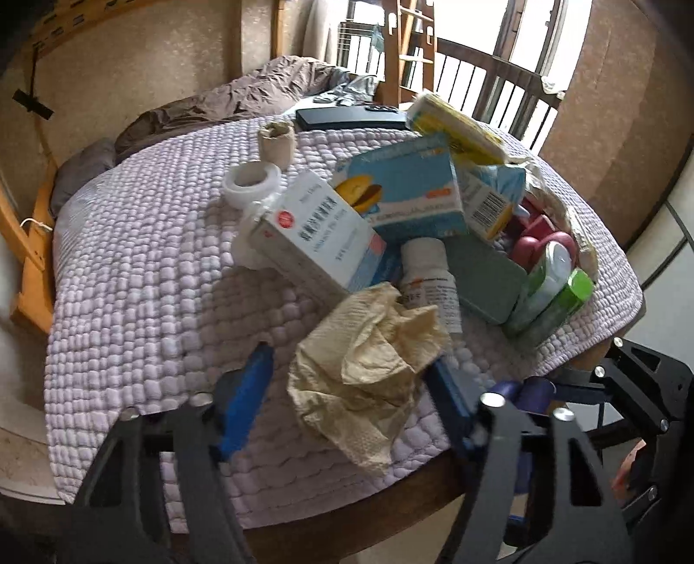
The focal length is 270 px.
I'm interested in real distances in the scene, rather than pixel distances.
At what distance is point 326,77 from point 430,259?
1.92 m

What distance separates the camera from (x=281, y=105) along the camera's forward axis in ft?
4.21

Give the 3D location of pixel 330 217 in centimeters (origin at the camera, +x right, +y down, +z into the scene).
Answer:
(-0.6, -3.0, 11.8)

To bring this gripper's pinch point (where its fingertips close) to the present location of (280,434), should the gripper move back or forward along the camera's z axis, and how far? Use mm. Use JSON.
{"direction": "back", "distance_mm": 22}

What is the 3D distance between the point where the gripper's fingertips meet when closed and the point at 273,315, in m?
0.04

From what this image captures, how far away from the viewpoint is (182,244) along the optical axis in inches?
6.51

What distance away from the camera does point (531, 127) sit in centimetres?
108.4

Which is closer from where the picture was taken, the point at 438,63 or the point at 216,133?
the point at 216,133

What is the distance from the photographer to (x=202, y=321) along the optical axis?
136 mm

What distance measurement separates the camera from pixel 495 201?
147 mm

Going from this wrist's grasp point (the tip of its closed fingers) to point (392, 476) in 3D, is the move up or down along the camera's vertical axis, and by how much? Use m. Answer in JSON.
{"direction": "down", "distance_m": 0.055}

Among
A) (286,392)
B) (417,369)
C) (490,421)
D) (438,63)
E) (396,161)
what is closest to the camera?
(490,421)

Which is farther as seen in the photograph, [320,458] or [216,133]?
[216,133]

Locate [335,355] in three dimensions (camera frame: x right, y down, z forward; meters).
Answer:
(-0.003, 0.024, 0.090)

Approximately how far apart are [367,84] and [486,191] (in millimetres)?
1672

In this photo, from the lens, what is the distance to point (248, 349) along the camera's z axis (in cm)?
13.0

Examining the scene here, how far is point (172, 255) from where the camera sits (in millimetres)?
160

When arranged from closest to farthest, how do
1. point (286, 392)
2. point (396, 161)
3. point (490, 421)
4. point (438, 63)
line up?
point (490, 421) → point (286, 392) → point (396, 161) → point (438, 63)

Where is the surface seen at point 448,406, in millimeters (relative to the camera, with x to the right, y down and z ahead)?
(34, 40, 77)

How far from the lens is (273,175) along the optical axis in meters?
0.19

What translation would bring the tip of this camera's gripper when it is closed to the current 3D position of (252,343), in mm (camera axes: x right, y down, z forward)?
(-47, -5, 2)

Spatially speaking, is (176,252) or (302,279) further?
(176,252)

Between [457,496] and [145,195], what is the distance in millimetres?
336

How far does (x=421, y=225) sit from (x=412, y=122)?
3.30 inches

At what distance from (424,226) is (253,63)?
2345 mm

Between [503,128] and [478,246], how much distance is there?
1.80m

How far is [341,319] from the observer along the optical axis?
0.10 meters
